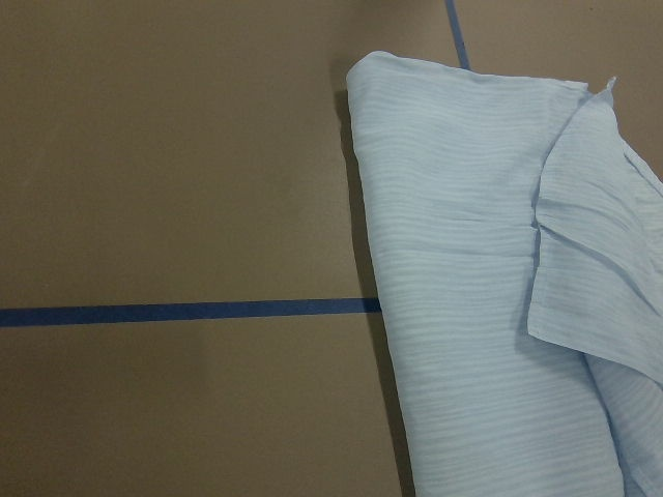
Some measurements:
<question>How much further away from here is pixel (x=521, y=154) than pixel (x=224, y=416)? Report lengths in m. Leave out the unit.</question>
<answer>0.129</answer>
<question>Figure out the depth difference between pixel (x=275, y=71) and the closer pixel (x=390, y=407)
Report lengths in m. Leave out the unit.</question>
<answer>0.064</answer>
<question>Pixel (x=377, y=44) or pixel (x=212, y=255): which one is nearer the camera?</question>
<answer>pixel (x=212, y=255)</answer>
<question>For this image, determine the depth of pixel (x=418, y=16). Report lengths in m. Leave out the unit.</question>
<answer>0.433</answer>
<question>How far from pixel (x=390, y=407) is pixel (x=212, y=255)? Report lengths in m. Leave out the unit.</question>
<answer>0.145</answer>
